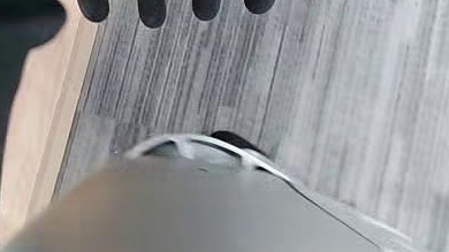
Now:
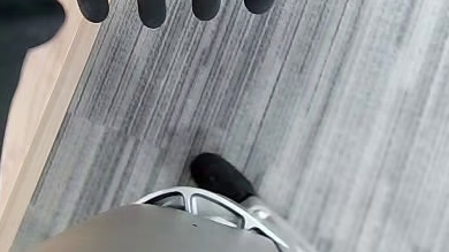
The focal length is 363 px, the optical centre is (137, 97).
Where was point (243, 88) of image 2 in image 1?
[246, 63]
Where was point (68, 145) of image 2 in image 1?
[81, 143]
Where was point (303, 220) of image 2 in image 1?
[323, 184]
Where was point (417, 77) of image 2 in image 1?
[416, 30]
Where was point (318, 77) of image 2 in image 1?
[319, 43]
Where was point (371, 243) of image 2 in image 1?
[393, 198]
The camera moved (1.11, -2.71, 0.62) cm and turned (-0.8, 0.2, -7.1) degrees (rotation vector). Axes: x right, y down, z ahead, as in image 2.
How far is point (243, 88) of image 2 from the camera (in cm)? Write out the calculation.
Same point in image 1: (246, 63)
Lens distortion: small
Corrected for the turn = (246, 63) rotated by (0.8, -0.2, 7.1) degrees = (248, 72)
Parallax in y = 72 - 88 = -16 px
Pixels from centre = 72 - 97 = -25 px
Depth = (focal length * move down - pixels from centre * move ahead) / parallax = (363 * (-2.71) - (-25) * 0.62) / (-16) = (-983.73 - (-15.5)) / (-16) = -968.23 / (-16) = 60.5 cm
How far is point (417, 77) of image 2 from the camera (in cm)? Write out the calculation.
Same point in image 1: (416, 30)
Lens distortion: small
Corrected for the turn = (416, 30) rotated by (0.8, -0.2, 7.1) degrees = (421, 60)
Parallax in y = 60 - 77 = -17 px
Pixels from centre = 60 - 97 = -37 px
Depth = (focal length * move down - pixels from centre * move ahead) / parallax = (363 * (-2.71) - (-37) * 0.62) / (-17) = (-983.73 - (-22.94)) / (-17) = -960.79 / (-17) = 56.5 cm
